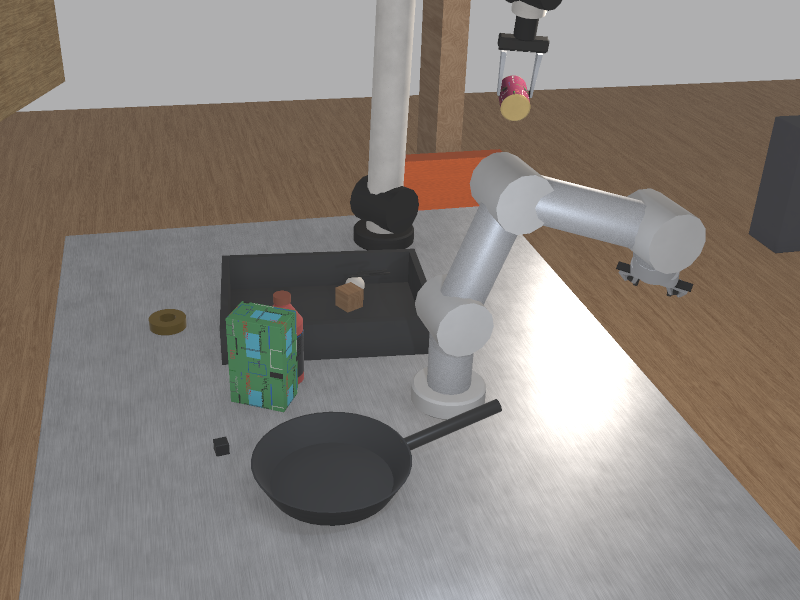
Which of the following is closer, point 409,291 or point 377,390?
point 377,390

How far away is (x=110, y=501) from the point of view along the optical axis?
1366 mm

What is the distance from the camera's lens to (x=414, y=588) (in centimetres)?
123.6

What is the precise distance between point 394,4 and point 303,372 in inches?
30.96

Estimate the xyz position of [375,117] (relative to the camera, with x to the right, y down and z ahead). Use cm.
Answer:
(-5.3, -39.4, 202.6)

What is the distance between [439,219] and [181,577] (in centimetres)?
126.8

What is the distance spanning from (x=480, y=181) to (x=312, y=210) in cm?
310.7

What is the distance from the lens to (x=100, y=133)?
5397mm

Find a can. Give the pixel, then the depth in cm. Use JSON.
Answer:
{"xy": [514, 98], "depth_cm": 230.2}

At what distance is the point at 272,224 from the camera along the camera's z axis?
7.377ft

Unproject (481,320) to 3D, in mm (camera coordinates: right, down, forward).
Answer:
(130, 33, 1501)

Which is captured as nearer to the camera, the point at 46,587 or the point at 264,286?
the point at 46,587

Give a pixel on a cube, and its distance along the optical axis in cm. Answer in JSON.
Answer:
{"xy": [349, 297], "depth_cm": 186.2}

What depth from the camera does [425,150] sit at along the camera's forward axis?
164.81 inches

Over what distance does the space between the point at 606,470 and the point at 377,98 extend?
956 mm

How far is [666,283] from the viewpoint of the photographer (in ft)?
5.174

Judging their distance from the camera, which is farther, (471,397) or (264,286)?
(264,286)

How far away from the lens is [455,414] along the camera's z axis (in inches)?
61.48

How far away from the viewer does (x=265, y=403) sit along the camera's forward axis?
5.171ft
